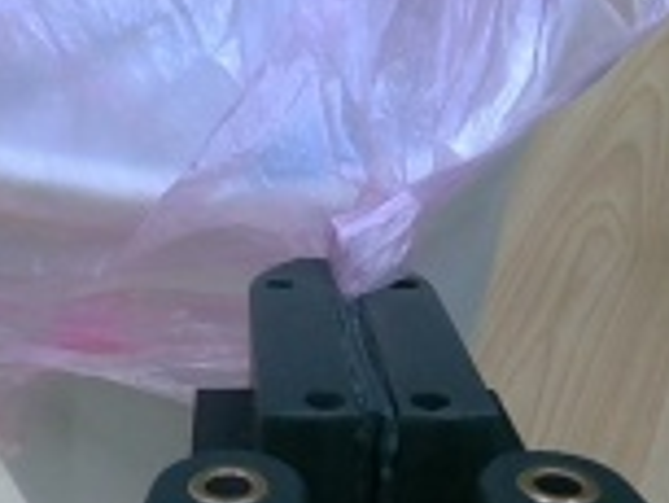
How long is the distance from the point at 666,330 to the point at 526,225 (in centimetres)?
6.2

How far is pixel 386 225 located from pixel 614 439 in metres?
0.17

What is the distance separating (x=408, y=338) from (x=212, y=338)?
5.6cm

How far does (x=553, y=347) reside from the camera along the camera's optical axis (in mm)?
301

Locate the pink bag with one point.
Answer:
(207,111)

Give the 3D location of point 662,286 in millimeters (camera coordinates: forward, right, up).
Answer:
(320, 106, -12)

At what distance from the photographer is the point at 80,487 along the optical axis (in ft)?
0.68

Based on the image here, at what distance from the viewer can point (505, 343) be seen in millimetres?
303

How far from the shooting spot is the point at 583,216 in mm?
345

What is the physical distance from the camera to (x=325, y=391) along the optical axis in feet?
0.28

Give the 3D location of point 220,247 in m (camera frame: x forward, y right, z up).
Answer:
(0.135, -0.016, 0.000)

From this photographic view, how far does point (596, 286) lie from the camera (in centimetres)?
32.0

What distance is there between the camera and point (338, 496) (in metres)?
0.08

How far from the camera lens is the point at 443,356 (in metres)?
0.10
